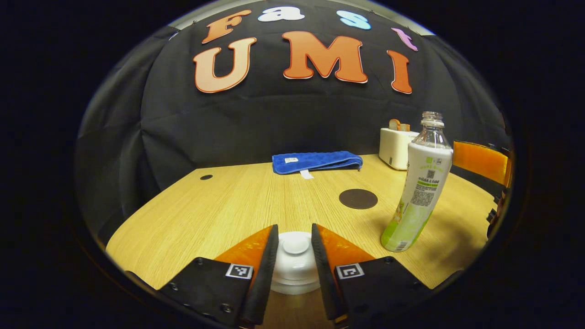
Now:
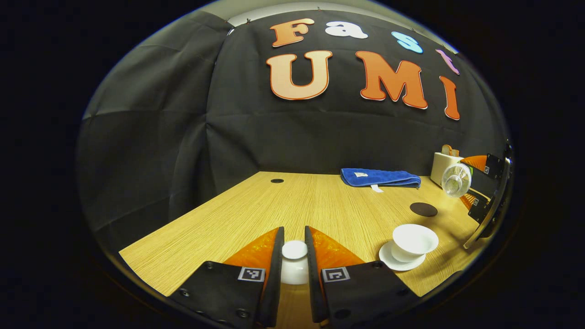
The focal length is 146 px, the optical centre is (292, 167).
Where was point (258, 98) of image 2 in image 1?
[186, 97]
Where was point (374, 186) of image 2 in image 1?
[303, 172]
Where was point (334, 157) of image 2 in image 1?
[266, 145]
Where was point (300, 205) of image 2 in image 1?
[215, 202]
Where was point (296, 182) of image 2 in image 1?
[225, 176]
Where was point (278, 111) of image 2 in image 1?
[203, 106]
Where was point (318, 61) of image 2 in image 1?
[240, 50]
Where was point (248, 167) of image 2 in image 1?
[185, 167]
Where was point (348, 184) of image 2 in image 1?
[275, 172]
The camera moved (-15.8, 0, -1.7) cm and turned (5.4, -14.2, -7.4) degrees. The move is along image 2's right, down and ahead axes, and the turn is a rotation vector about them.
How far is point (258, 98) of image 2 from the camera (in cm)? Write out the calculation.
In image 1: (186, 97)
Lens distortion: too large to triangulate
Depth by eye ≈ 61.5 cm
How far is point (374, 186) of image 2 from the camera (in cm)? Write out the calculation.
In image 1: (303, 172)
Lens distortion: too large to triangulate
Depth by eye ≈ 51.7 cm
